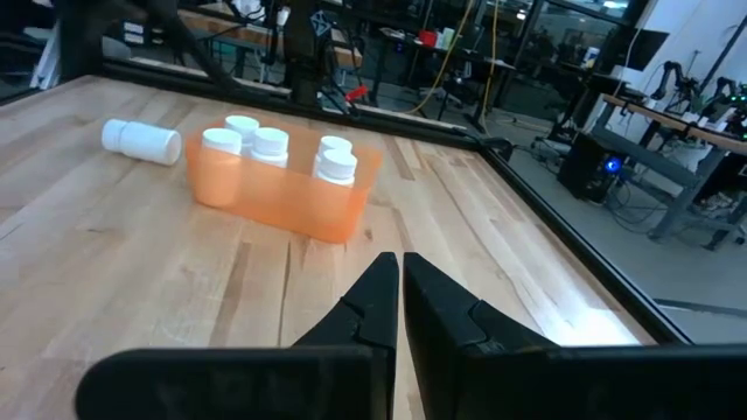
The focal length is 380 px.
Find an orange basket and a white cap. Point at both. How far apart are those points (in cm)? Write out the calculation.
Orange basket: at (271, 194), depth ≈ 36.2 cm
White cap: at (222, 139), depth ≈ 36.0 cm
Difference in the image plane ≈ 7.0 cm
Depth difference = 36.2 - 36.0 = 0.2 cm
Distance = √(difference in the image plane² + depth difference²) = √(7.0² + 0.2²) = 7.0 cm
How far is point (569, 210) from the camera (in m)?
2.86
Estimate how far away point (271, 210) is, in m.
0.37
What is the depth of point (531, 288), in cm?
39.5
